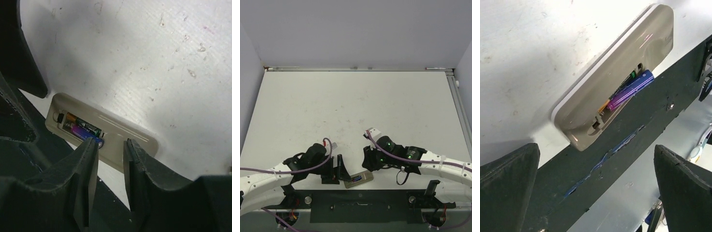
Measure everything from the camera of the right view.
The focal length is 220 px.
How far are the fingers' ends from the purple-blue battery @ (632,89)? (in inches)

2.2

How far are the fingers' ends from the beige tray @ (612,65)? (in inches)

2.3

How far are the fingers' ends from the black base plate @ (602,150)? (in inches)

3.5

